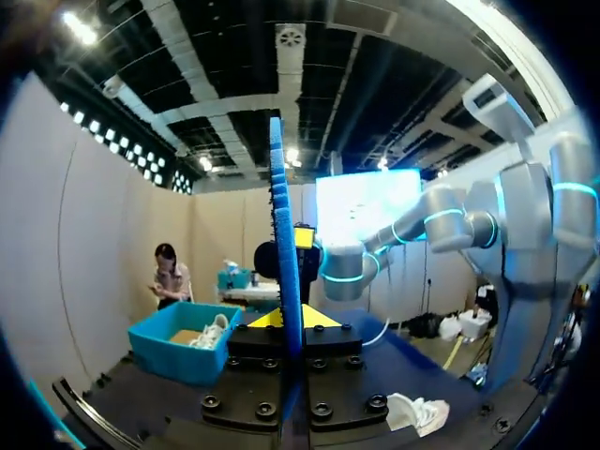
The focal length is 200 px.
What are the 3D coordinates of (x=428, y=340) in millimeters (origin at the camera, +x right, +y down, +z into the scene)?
(1505, 1279, 1648)

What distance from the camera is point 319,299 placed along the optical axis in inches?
89.70

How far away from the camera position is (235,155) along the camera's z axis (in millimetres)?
5657

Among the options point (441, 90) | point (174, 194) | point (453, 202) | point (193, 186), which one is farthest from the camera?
point (193, 186)

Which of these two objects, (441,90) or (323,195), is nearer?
(323,195)

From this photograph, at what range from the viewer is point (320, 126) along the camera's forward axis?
15.002 ft

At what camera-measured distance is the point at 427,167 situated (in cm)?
552.8

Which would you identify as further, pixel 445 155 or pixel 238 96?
pixel 445 155

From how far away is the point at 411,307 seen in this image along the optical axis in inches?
82.82

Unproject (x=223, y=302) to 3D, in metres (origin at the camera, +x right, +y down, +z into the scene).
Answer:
(-0.785, 0.766, 1.892)

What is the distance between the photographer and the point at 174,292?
150.4cm

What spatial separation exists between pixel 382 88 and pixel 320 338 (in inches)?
181.90

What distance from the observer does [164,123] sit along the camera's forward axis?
3718 millimetres

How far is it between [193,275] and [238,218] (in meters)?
1.06

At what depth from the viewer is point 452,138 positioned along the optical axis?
4.02 meters

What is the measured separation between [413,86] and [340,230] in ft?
12.46

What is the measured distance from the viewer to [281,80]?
3.07 m

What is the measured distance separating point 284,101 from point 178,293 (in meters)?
4.08

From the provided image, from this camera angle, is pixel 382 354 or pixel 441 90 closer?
pixel 382 354

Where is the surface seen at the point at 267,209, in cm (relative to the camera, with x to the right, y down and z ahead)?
(-38.6, -25.6, 249.1)

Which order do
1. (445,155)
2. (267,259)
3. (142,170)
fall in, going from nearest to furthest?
1. (267,259)
2. (142,170)
3. (445,155)

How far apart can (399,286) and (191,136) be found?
5969mm

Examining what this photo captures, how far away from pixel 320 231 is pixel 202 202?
1793 millimetres
